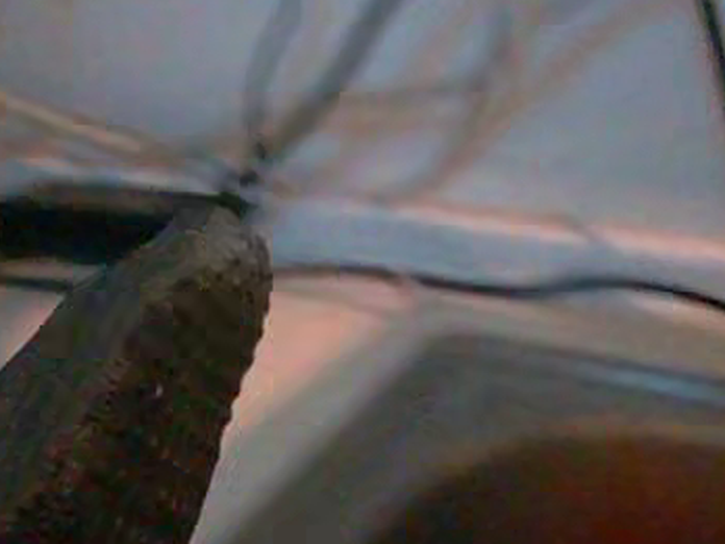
**Question:** Distance from camera: which is greater, the spot at (484, 71) or the spot at (155, 332)?
A) the spot at (155, 332)
B) the spot at (484, 71)
**Answer:** B) the spot at (484, 71)

**Question:** what is distance of the spot at (376, 290) to the camera
A) 64.5 cm
B) 42.8 cm
**Answer:** B) 42.8 cm

**Question:** Which object has the greater depth, the spot at (159, 382) or the spot at (315, 517)?
A) the spot at (315, 517)
B) the spot at (159, 382)
**Answer:** A) the spot at (315, 517)

**Question:** Given 80 cm, is the spot at (519, 388) nearer the camera than that?
A) No
B) Yes
**Answer:** B) Yes

**Question:** depth of the spot at (178, 478)
A) 13.1 cm
B) 7.9 cm
**Answer:** B) 7.9 cm

**Question:** The spot at (519, 388) to the spot at (159, 382), how far?
A) 4.2 cm
B) 27.4 cm
C) 7.9 cm
D) 14.7 cm
**Answer:** B) 27.4 cm

